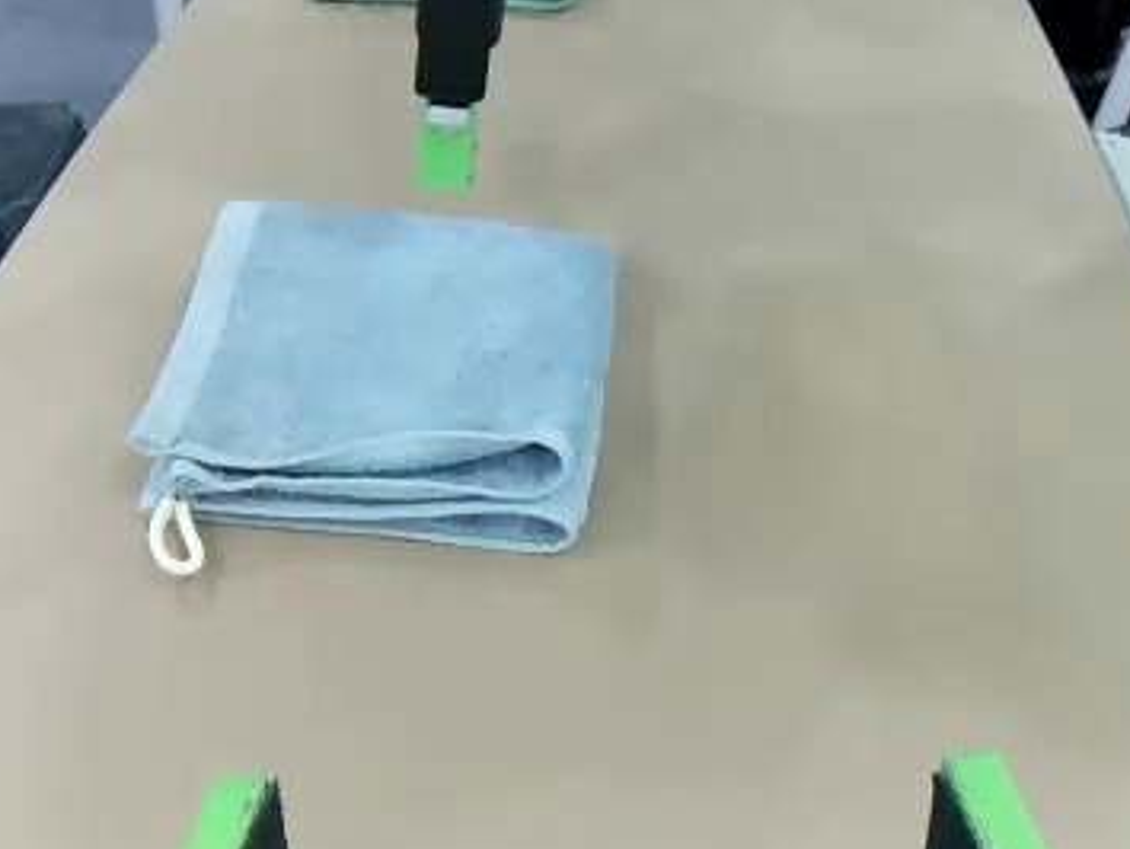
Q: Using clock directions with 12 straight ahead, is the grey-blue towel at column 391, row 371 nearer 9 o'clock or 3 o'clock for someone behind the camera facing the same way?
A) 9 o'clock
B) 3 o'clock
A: A
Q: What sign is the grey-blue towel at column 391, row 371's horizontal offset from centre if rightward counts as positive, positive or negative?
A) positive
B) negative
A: B
